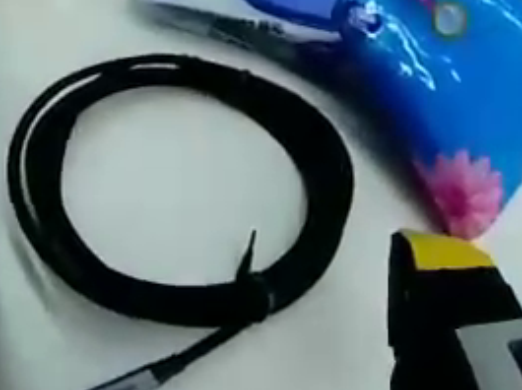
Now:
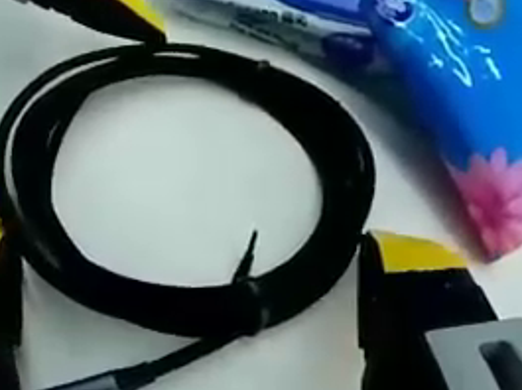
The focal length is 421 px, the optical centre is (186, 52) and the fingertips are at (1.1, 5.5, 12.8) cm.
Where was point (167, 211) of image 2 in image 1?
[168, 215]
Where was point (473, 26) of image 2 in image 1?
[438, 36]
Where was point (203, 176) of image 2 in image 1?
[198, 181]
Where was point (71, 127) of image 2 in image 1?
[70, 141]
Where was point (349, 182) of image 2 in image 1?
[331, 181]
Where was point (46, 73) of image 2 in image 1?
[43, 94]
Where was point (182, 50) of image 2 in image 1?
[164, 60]
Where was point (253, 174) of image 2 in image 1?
[240, 176]
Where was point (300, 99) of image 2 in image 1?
[282, 107]
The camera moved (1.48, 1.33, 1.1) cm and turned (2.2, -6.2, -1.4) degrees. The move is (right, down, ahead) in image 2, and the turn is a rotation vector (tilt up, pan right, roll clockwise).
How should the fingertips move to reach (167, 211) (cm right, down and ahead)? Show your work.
In image 1: (168, 215)
Lens distortion: small
Without the rotation = (168, 215) rotated by (-2.2, 6.2, 1.4) degrees = (209, 234)
Shift in x = 209 − 167 = 42 px
Pixels from centre = 209 − 186 = 23 px
Depth = (focal length × move right − pixels from centre × move ahead) ÷ shift = (421 × 1.48 − 23 × 1.1) ÷ 42 = (623.08 − 25.3) ÷ 42 = 597.78 ÷ 42 = 14.2 cm
Right of the camera ≈ -0.7 cm
Down from the camera ≈ 5.7 cm
Offset = (right, down, depth) − fingertips = (-0.7, 5.7, 14.2) − (1.1, 5.5, 12.8) = (-1.8, 0.2, 1.4) cm
Would closing now pinch that exact spot? maybe
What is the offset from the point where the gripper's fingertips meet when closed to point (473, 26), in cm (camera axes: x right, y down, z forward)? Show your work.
In image 1: (438, 36)
Lens distortion: too large to triangulate
Depth by eye ≈ 14.2 cm
Right of the camera ≈ 11.7 cm
Down from the camera ≈ -1.1 cm
Offset = (right, down, depth) − fingertips = (11.7, -1.1, 14.2) − (1.1, 5.5, 12.8) = (10.6, -6.6, 1.4) cm
Would closing now pinch that exact spot? no
